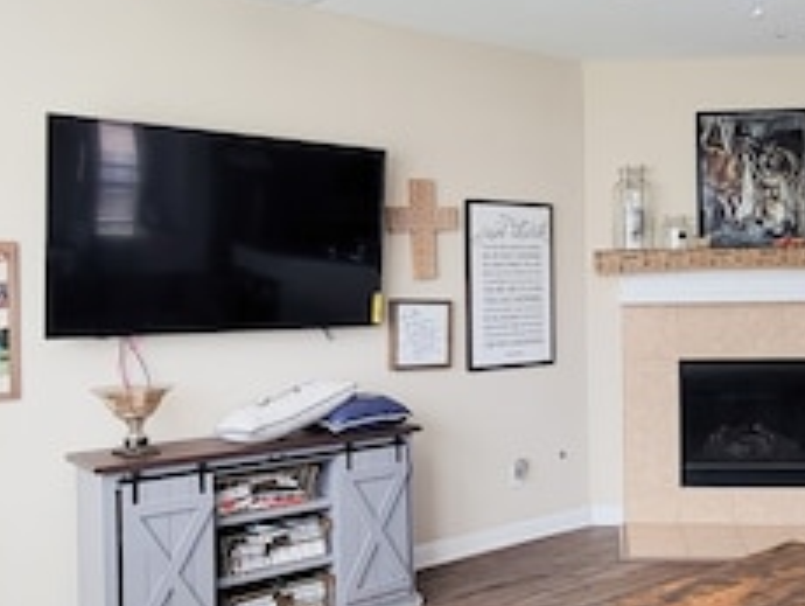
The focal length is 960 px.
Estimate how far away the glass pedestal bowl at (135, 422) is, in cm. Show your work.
Edge pixels: (95, 389), (169, 389)
Physical size ≈ 27.2 cm
Size in the image = 169 − 95 = 74 px
Depth = focal length × physical size ÷ size in the image = 960 × 27.2 ÷ 74 = 352.9 cm
